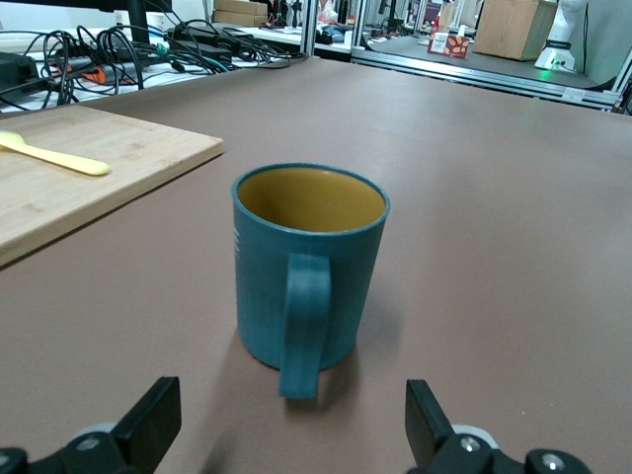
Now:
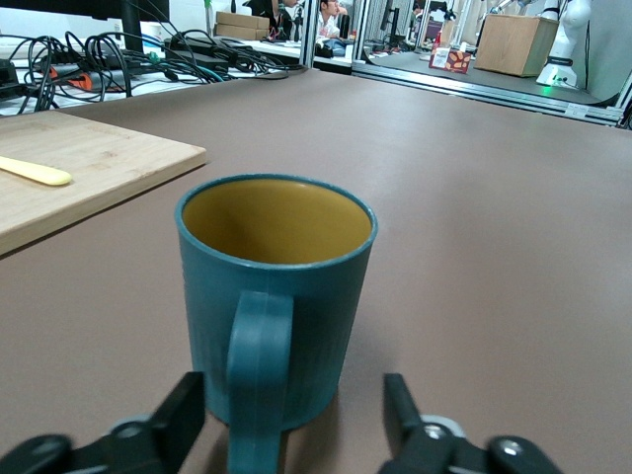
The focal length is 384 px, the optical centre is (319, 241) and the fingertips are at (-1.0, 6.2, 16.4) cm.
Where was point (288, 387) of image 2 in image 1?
[327, 326]
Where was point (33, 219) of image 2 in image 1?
[84, 205]
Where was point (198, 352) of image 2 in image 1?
[248, 306]
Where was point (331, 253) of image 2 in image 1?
[353, 225]
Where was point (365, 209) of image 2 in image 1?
[379, 191]
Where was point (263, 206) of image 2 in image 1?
[293, 190]
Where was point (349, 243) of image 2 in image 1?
[366, 218]
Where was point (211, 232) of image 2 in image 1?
[254, 210]
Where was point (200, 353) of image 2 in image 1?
[250, 306]
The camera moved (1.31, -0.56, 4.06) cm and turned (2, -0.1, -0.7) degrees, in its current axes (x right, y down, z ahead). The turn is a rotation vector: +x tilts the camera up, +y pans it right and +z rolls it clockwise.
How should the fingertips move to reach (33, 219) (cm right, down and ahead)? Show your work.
Same point in image 1: (84, 205)
Lens distortion: small
Without the rotation = (84, 205) rotated by (-2, 0.1, 0.7) degrees = (86, 216)
Shift in x = 86 - 33 = 53 px
Pixels from centre = 86 - 319 = -233 px
Depth = (focal length × move right - pixels from centre × move ahead) / shift = (384 × 1.31 - (-233) × 4.06) / 53 = (503.04 - (-945.98)) / 53 = 1449.02 / 53 = 27.3 cm
Right of the camera ≈ -20.6 cm
Down from the camera ≈ -1.5 cm
From the fingertips = (right, down, depth) - fingertips = (-20.6, -1.5, 27.3) - (-1.0, 6.2, 16.4) = (-19.6, -7.7, 10.9) cm
Is that point where the fingertips would close? no
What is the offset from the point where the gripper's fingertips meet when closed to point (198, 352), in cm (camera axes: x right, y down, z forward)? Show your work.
Same point in image 1: (248, 306)
Lens distortion: small
Without the rotation = (248, 306) rotated by (-2, 0.1, 0.7) degrees = (247, 319)
Shift in x = 247 - 198 = 49 px
Pixels from centre = 247 - 319 = -72 px
Depth = (focal length × move right - pixels from centre × move ahead) / shift = (384 × 1.31 - (-72) × 4.06) / 49 = (503.04 - (-292.32)) / 49 = 795.36 / 49 = 16.2 cm
Right of the camera = (x - centre x) × depth / focal length = (198 - 319) × 16.2 / 384 = -5.1 cm
Down from the camera = (y - centre y) × depth / focal length = (352 - 241) × 16.2 / 384 = 4.7 cm
From the fingertips = (right, down, depth) - fingertips = (-5.1, 4.7, 16.2) - (-1.0, 6.2, 16.4) = (-4.1, -1.5, -0.2) cm
Is that point where the fingertips would close? maybe
